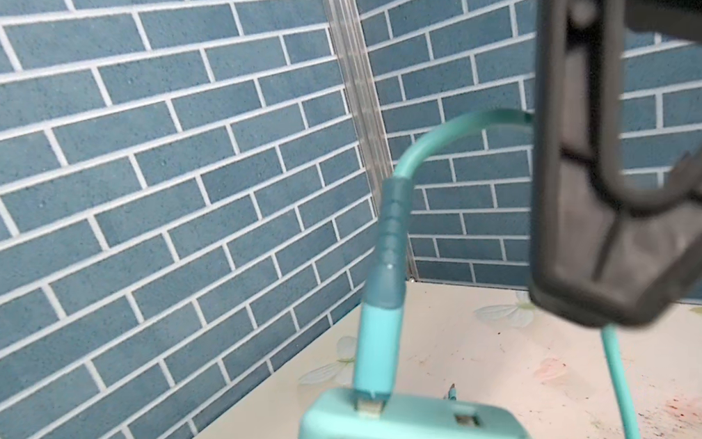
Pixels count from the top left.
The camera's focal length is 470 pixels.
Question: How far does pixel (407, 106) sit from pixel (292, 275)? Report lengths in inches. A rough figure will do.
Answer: Roughly 12 in in a straight line.

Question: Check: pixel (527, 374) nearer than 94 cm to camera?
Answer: Yes

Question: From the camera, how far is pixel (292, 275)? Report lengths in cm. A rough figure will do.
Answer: The depth is 68 cm.

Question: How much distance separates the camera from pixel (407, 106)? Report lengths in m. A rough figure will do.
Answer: 0.74 m or so.

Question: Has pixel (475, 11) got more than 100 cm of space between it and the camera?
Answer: No

